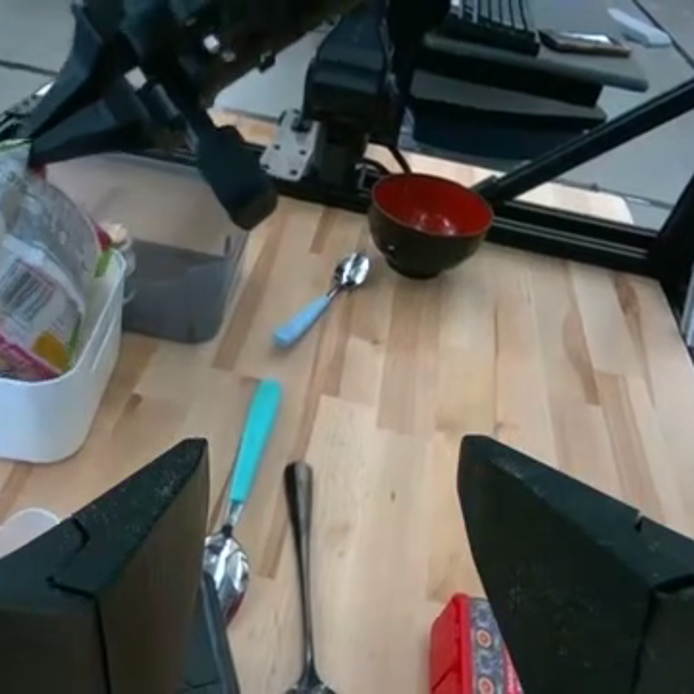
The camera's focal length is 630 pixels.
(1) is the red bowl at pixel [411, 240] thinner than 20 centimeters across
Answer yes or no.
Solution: Yes
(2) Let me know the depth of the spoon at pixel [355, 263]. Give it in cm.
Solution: 58.6
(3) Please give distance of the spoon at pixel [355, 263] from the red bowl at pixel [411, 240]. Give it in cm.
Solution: 6.0
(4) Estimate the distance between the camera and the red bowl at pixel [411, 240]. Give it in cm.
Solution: 55.0
